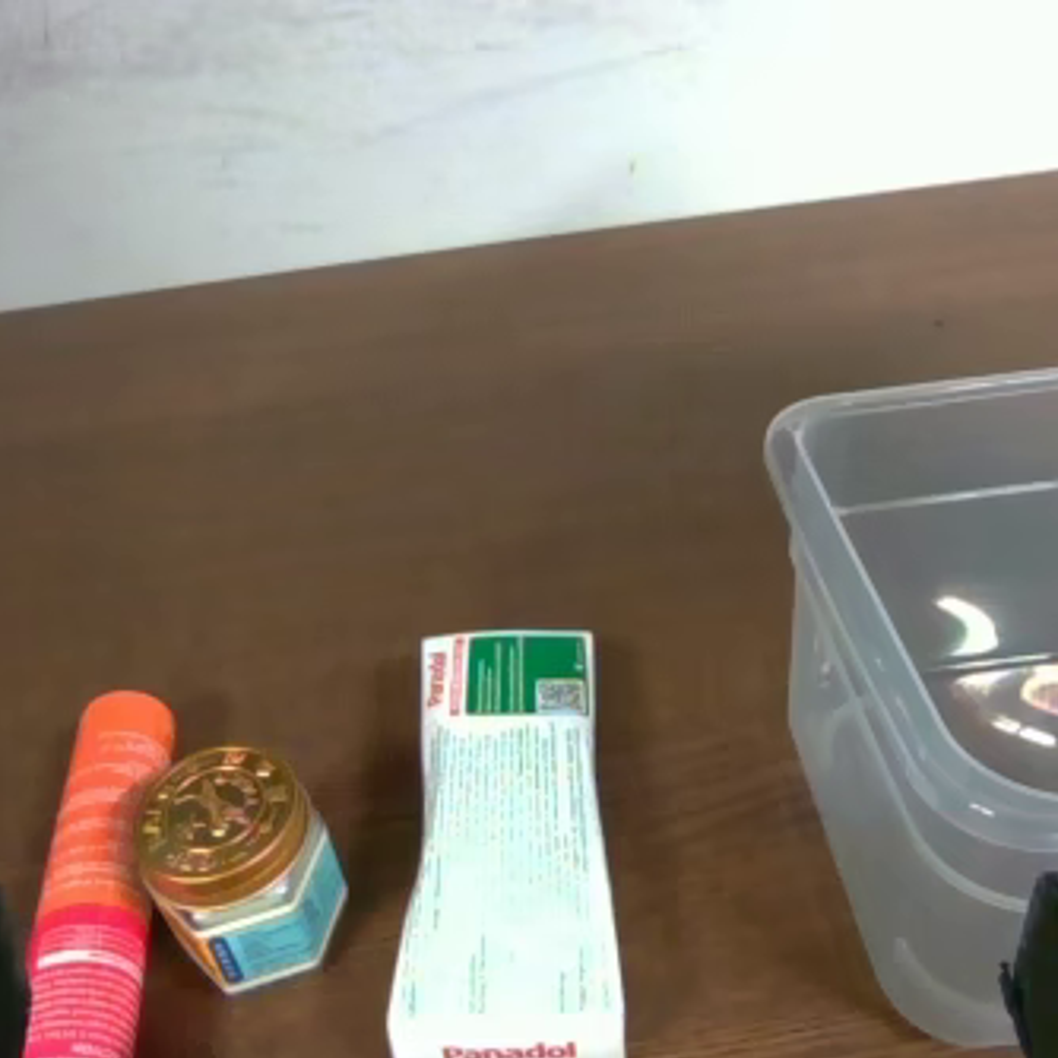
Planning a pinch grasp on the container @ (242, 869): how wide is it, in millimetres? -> Roughly 40 millimetres.
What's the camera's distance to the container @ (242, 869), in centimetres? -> The camera is 23.0 centimetres from the container @ (242, 869).
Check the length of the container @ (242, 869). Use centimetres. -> I make the container @ (242, 869) about 5.9 centimetres.
